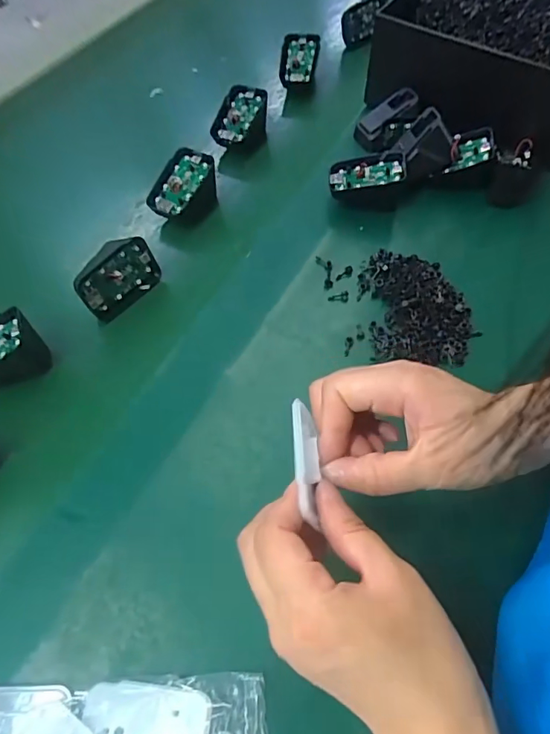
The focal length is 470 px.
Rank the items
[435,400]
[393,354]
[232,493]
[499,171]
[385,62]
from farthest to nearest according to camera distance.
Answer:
[385,62], [499,171], [393,354], [232,493], [435,400]

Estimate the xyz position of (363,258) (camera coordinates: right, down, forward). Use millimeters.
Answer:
(80, -95, 429)

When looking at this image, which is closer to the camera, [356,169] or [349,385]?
[349,385]

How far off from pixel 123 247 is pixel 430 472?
0.305m

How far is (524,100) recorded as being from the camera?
0.459m

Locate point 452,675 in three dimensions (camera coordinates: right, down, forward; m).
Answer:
(0.066, 0.116, 0.165)

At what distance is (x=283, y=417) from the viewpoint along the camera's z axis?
0.348 meters

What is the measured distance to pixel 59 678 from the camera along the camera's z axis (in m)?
0.253

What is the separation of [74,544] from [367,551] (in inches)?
7.73

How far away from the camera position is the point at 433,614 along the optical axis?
0.181 metres

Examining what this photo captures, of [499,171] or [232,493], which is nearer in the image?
[232,493]

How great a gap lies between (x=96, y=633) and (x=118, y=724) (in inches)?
1.96

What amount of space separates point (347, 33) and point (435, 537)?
0.657 m

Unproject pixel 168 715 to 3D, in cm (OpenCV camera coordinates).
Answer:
(-5.5, 18.1, 23.3)

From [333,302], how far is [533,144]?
250 mm

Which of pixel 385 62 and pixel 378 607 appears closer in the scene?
pixel 378 607

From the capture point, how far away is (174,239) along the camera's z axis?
1.604ft

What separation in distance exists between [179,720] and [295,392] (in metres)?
0.215

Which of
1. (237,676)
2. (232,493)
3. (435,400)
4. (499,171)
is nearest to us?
(435,400)

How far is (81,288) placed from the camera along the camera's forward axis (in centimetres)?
38.7

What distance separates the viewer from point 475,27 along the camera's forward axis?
505mm

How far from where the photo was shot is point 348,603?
0.173 meters

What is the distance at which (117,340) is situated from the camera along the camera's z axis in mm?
406
